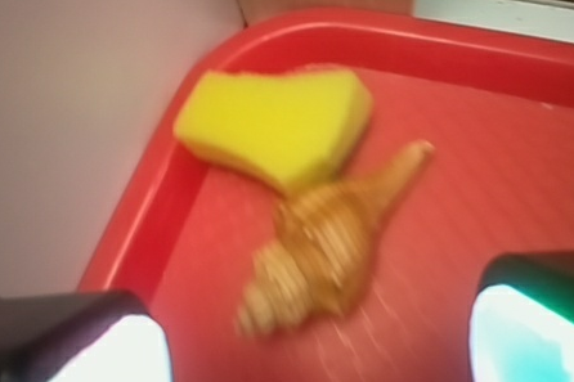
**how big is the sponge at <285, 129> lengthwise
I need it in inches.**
2.5 inches

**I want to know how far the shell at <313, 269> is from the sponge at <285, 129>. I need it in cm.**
4.4 centimetres

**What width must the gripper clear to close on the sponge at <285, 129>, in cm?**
3.7 centimetres

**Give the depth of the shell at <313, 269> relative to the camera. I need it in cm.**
11.7 centimetres

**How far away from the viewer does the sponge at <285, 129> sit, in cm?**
13.4 centimetres

